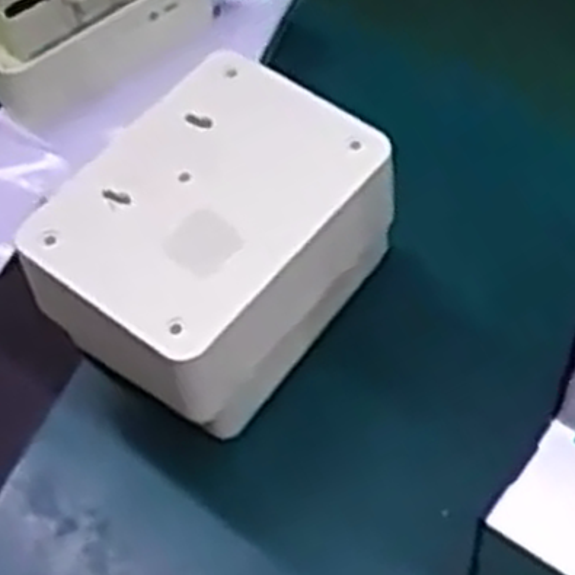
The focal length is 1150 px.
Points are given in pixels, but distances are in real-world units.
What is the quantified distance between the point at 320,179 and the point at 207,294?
0.068 m

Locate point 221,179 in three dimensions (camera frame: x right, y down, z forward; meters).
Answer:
(-0.027, -0.045, 0.483)

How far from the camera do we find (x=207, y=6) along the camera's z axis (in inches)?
26.95

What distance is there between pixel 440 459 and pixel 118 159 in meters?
0.202

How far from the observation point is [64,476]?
0.539 metres

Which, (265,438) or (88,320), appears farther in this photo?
(265,438)

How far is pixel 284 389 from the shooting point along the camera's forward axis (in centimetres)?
55.5

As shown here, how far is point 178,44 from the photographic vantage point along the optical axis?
26.62 inches

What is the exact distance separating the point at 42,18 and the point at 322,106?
0.798ft

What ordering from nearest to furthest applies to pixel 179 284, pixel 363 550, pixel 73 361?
pixel 179 284 < pixel 363 550 < pixel 73 361

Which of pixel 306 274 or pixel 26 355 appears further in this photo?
pixel 26 355

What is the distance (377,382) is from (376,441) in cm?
3.7

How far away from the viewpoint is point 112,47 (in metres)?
0.651

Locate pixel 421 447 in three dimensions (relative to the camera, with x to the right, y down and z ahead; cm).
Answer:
(6.3, 7.6, 54.3)

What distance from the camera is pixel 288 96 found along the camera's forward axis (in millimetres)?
499

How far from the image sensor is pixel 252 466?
542 mm

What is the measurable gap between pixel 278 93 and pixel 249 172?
0.042 metres

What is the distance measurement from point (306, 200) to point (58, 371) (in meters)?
0.180

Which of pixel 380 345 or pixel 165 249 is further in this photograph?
pixel 380 345

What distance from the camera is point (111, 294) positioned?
0.455m

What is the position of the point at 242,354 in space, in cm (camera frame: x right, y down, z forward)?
(-1.8, 2.7, 47.1)

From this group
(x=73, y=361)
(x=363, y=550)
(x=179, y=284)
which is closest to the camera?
(x=179, y=284)

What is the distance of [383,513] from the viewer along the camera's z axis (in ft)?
1.706
